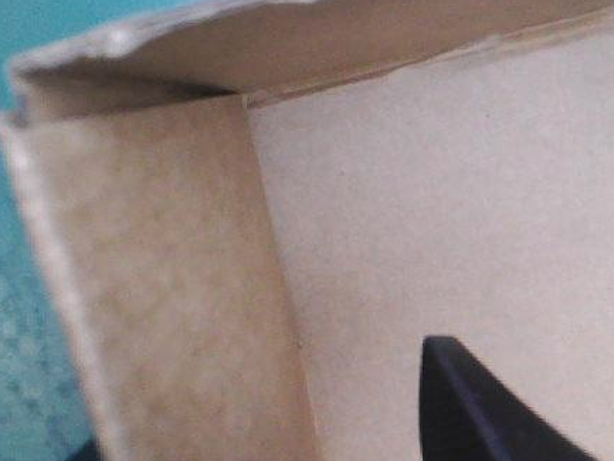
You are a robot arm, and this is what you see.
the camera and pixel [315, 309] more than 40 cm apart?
Nope
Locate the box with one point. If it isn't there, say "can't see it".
[539, 159]
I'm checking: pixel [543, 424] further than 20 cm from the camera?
Nope
